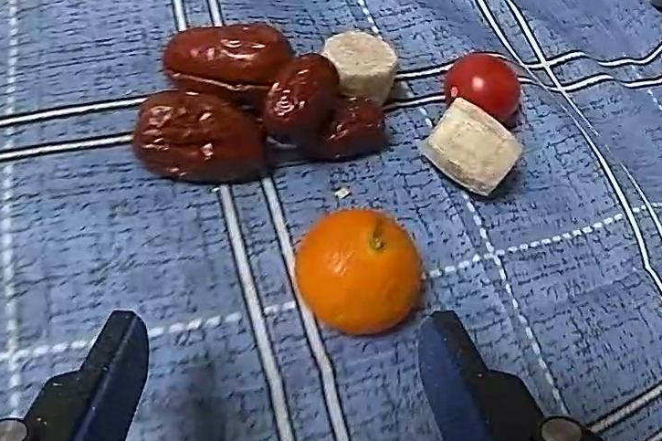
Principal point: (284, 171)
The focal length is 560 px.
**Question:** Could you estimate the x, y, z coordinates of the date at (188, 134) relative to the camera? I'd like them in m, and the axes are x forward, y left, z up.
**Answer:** 0.171, 0.030, 0.012

